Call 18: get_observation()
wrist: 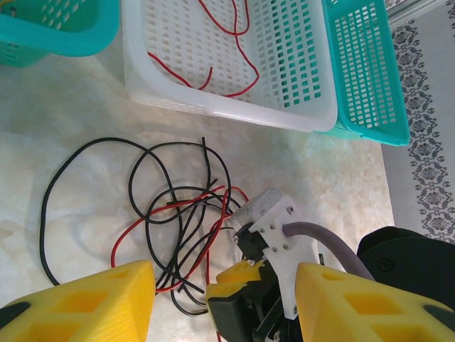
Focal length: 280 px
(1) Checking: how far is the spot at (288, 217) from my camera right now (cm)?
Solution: ~19.7 cm
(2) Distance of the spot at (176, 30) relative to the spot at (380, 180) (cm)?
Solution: ~56.4 cm
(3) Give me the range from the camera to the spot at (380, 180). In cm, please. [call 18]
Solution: ~65.1 cm
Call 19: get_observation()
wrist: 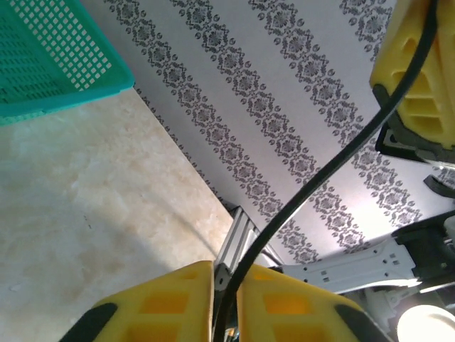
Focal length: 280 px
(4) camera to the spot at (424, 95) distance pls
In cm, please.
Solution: ~9.3 cm
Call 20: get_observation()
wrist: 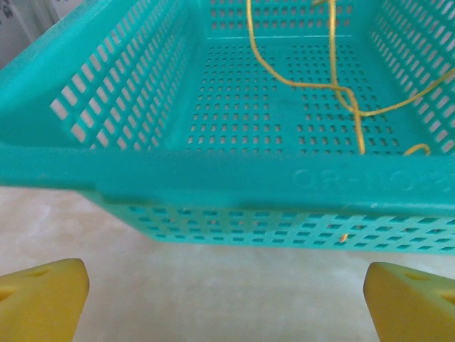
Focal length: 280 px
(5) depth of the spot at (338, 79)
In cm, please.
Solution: ~27.6 cm
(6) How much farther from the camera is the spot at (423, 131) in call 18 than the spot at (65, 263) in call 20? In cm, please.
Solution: 59.5 cm
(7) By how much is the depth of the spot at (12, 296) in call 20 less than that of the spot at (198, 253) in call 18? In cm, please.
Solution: 23.9 cm
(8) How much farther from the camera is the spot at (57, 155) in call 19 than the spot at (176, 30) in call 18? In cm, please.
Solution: 7.8 cm
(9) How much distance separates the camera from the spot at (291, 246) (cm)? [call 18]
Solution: ~18.2 cm
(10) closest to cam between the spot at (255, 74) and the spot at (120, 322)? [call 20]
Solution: the spot at (120, 322)
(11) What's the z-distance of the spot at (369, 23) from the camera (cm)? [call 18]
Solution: ~55.8 cm
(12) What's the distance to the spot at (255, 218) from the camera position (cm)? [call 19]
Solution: ~78.0 cm
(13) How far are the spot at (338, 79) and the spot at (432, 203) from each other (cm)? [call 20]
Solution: ~24.6 cm
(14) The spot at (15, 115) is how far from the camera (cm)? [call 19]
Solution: ~27.6 cm
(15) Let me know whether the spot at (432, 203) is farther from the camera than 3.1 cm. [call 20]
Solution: yep
